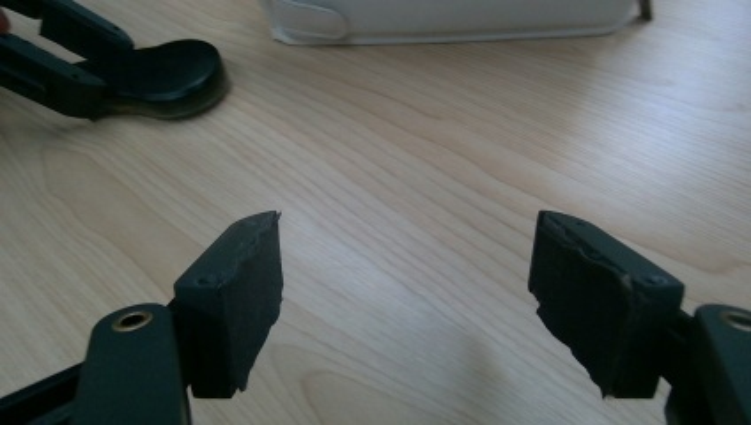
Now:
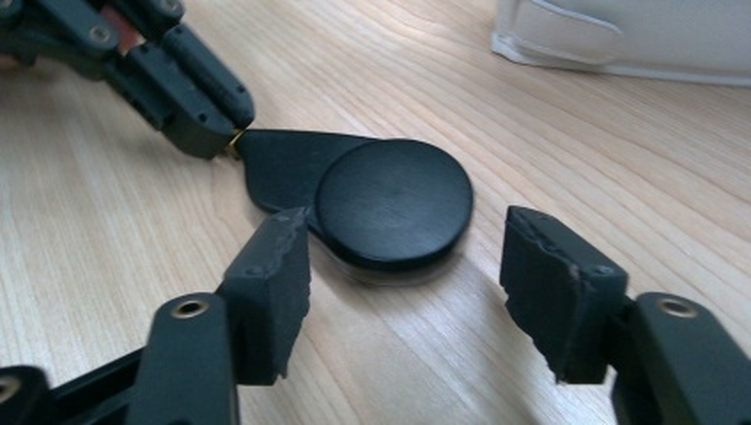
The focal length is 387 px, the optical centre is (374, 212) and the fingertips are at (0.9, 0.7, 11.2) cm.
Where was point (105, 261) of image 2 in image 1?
out of view
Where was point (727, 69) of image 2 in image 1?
[424, 32]
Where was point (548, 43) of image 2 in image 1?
[301, 27]
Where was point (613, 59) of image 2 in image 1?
[345, 33]
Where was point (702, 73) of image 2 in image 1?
[412, 36]
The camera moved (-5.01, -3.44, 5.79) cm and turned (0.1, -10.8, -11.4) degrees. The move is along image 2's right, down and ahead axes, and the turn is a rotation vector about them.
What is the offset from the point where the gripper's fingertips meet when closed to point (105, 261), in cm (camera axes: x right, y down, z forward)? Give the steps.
Same point in image 1: out of view, so can't triangulate
Estimated depth ~ 12.8 cm
Right of the camera = (x - centre x) * depth / focal length = (105 - 374) * 12.8 / 387 = -8.9 cm
Down from the camera = (y - centre y) * depth / focal length = (261 - 212) * 12.8 / 387 = 1.6 cm
Offset = (right, down, depth) - fingertips = (-8.9, 1.6, 12.8) - (0.9, 0.7, 11.2) = (-9.8, 0.9, 1.6) cm
Between the fingers? no
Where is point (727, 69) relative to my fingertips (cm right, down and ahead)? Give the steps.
Same point in image 1: (424, 32)
Lens distortion: small
Corrected for the turn = (424, 32) rotated by (-0.1, 10.8, 11.4) degrees = (538, 45)
Shift in x = 538 - 727 = -189 px
Pixels from centre = 538 - 374 = 164 px
Depth = (focal length * move right - pixels from centre * move ahead) / shift = (387 * (-5.01) - 164 * 5.79) / (-189) = (-1938.87 - 949.56) / (-189) = -2888.43 / (-189) = 15.3 cm
Right of the camera ~ 14.1 cm
Down from the camera ~ -5.7 cm
Offset = (right, down, depth) - fingertips = (14.1, -5.7, 15.3) - (0.9, 0.7, 11.2) = (13.2, -6.4, 4.1) cm
Between the fingers? no
